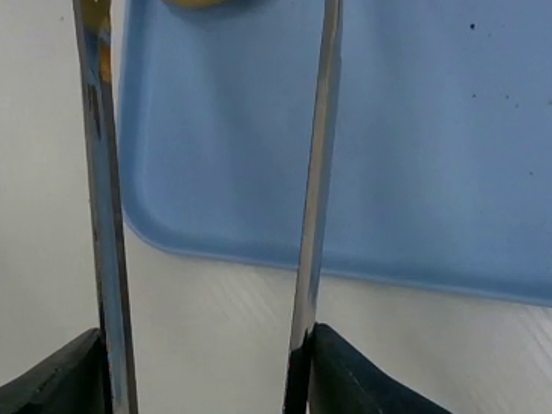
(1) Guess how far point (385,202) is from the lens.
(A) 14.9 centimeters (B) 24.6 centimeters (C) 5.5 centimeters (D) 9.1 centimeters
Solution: (B) 24.6 centimeters
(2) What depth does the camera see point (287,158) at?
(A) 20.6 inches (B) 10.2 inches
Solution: (B) 10.2 inches
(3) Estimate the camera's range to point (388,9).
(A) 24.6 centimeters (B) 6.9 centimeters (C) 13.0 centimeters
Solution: (A) 24.6 centimeters
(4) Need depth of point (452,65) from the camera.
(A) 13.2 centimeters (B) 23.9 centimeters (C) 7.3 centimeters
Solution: (B) 23.9 centimeters
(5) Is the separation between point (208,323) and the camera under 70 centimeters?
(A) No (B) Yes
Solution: (B) Yes
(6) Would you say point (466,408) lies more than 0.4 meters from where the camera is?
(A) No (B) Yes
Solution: (A) No
